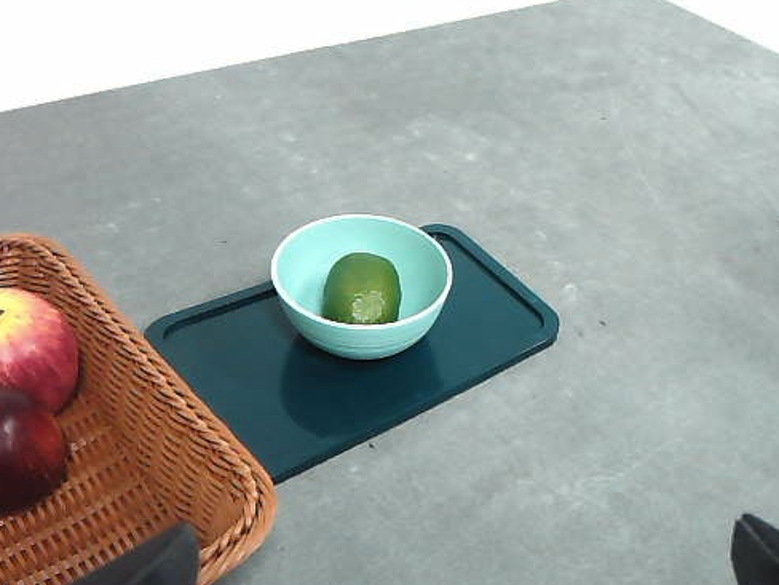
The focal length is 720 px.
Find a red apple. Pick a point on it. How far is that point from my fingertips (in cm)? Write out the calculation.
Where the fingertips would meet: pixel (474, 539), depth: about 12.3 cm
Red apple: pixel (3, 440), depth: about 35.9 cm
Forward = object depth - fingertip depth = 35.9 - 12.3 = 23.6 cm
Right of the fingertips: about -23.0 cm
Down from the fingertips: about 0.7 cm
Total distance = sqrt(forward^2 + right^2 + down^2) = sqrt(23.6^2 + (-23.0)^2 + 0.7^2) = 33.0 cm
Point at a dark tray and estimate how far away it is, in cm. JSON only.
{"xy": [299, 403], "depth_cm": 47.2}
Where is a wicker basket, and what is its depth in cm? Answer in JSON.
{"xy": [157, 464], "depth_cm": 40.4}
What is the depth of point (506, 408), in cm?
49.1
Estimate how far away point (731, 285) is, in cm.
61.2
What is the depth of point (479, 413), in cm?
48.6
